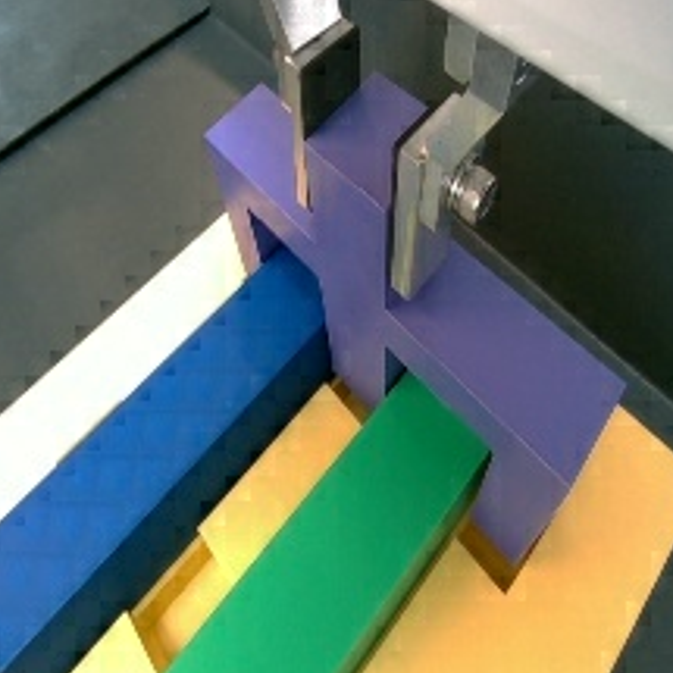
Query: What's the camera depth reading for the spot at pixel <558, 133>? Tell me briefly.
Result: The depth is 0.253 m.
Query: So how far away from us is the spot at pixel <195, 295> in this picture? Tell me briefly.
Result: Around 0.244 m.
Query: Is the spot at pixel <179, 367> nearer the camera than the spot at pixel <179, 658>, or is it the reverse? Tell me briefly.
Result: It looks like the spot at pixel <179, 658> is nearer.
